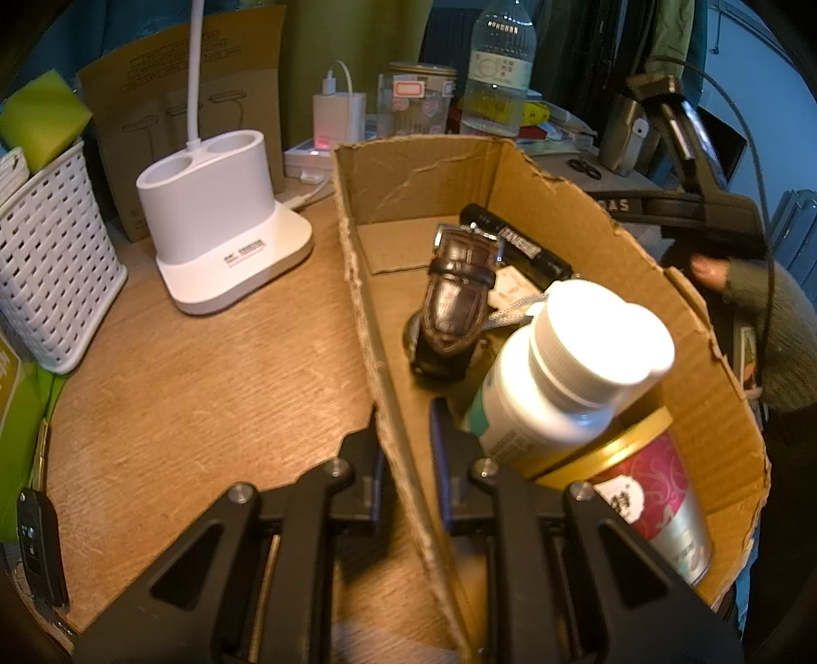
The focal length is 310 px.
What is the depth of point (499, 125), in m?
0.253
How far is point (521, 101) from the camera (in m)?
0.234
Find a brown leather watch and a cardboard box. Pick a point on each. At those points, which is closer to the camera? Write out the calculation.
Brown leather watch: at (466, 254), depth ≈ 10.0 cm
Cardboard box: at (395, 187), depth ≈ 19.9 cm
Compare the depths: 10.0 < 19.9
Closer: brown leather watch
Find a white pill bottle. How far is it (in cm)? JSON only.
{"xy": [591, 353], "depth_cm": 6.2}
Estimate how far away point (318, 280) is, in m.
0.178
